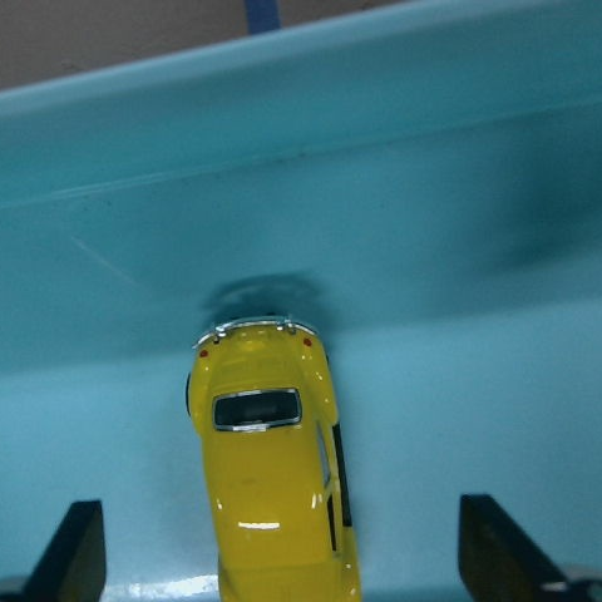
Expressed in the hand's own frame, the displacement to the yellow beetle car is 0 cm to the left, 3 cm up and 1 cm forward.
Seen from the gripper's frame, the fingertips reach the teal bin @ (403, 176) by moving 4 cm to the right, 9 cm up and 3 cm forward.
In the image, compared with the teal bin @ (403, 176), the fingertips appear lower.
